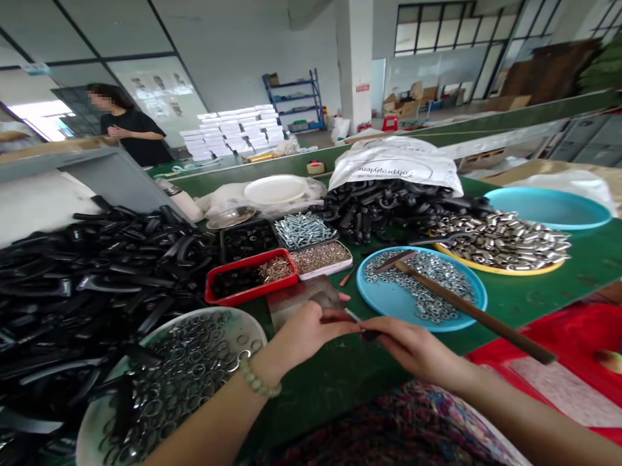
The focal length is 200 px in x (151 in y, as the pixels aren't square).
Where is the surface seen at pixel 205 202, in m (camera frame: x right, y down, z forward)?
(-0.458, -0.175, 0.877)

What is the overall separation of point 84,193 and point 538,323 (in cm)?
156.4

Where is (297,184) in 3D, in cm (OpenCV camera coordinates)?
(-5.8, -28.3, 86.6)

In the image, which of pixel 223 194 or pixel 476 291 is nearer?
pixel 476 291

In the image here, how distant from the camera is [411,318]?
0.377 meters

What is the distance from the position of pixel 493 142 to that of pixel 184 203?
2069 mm

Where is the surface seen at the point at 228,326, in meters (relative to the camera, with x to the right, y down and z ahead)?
(-0.170, 0.256, 0.430)

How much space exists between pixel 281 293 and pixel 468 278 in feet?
1.355

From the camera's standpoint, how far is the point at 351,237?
1.917 ft

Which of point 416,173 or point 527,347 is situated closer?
point 527,347

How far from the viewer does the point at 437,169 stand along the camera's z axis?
565mm

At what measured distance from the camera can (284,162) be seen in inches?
81.69

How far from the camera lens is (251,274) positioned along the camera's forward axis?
48.8cm

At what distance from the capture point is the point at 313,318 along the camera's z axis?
27.1 cm

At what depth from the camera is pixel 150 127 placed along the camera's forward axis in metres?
1.914

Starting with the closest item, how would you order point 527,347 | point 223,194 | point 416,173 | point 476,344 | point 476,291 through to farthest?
point 527,347
point 476,344
point 476,291
point 416,173
point 223,194

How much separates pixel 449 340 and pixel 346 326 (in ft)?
0.819

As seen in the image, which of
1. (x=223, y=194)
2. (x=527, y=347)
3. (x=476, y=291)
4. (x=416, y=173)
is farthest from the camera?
(x=223, y=194)

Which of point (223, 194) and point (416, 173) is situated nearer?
point (416, 173)

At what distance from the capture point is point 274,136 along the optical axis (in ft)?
6.943

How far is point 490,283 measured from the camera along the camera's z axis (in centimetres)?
42.4

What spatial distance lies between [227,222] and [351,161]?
21.85 inches

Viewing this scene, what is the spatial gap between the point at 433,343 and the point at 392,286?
21.1 centimetres
